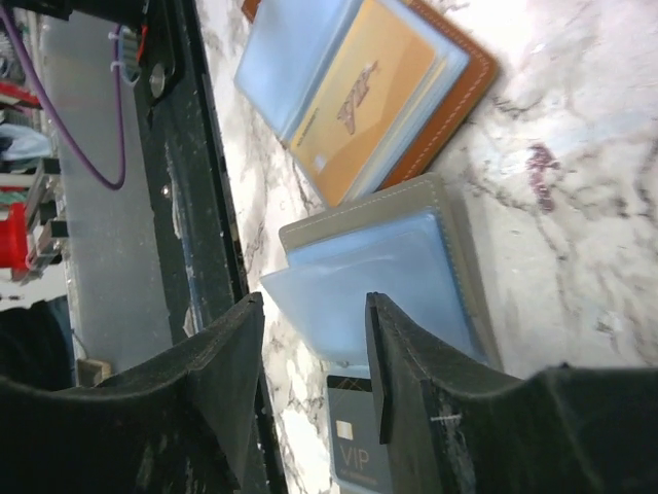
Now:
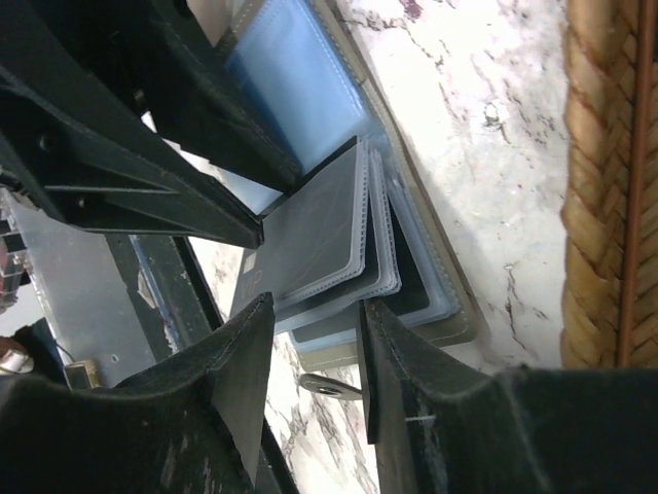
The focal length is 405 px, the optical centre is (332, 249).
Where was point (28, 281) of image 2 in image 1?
[58, 262]
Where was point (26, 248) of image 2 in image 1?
[68, 236]
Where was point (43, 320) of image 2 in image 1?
[63, 301]
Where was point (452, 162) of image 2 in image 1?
[554, 347]
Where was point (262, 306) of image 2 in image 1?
on the gripper
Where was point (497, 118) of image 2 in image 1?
[609, 329]
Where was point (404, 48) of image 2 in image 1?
[529, 232]
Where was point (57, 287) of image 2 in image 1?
[91, 284]
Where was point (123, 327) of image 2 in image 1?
[154, 349]
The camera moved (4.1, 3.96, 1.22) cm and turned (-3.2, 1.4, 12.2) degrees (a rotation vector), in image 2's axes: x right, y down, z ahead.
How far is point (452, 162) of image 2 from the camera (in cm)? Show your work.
Same point in image 1: (554, 347)
Lens distortion: small
With the camera's turn undone = (554, 347) rotated by (3.2, -1.4, -12.2) degrees = (552, 276)
Parallax in y = 276 - 162 = 114 px
Pixels from centre = 276 - 249 = 27 px
Depth = (focal length · move down - pixels from centre · move ahead) / parallax = (405 · 3.96 - 27 · 1.22) / 114 = (1603.8 - 32.94) / 114 = 1570.86 / 114 = 13.8 cm
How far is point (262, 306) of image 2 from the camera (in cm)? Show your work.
Same point in image 1: it moves with the camera, so can't triangulate
Estimated depth ≈ 13.0 cm
